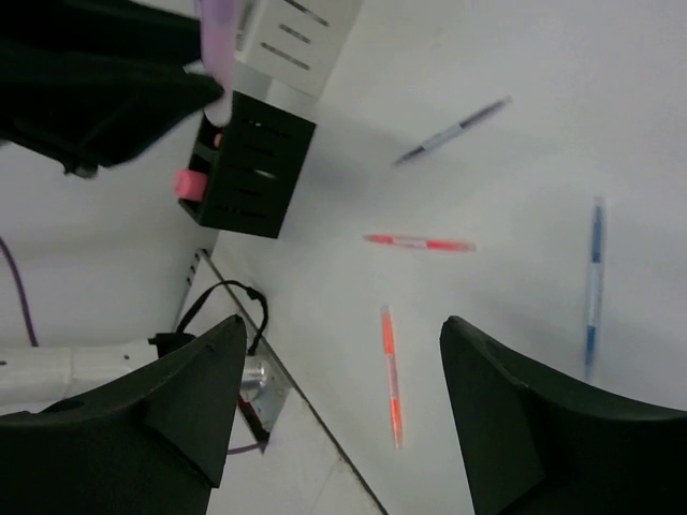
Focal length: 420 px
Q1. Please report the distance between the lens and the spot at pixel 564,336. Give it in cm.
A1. 33.8cm.

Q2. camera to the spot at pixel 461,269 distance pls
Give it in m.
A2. 0.416m.

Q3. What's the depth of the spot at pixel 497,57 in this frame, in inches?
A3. 16.3in.

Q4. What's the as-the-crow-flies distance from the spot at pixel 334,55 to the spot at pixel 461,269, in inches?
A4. 15.1in.

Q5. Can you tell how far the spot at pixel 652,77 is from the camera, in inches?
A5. 12.3in.

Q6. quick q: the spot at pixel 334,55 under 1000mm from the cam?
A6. Yes.

